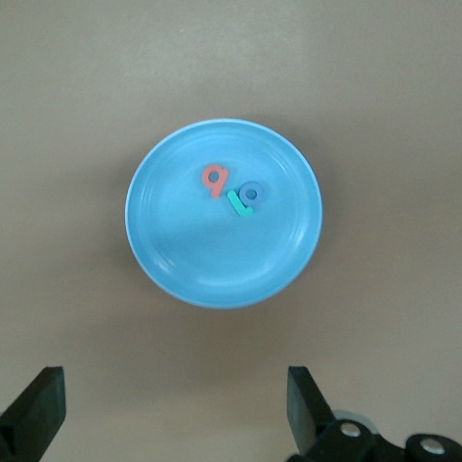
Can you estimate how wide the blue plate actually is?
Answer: 7.8 inches
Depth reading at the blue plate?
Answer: 16.0 inches
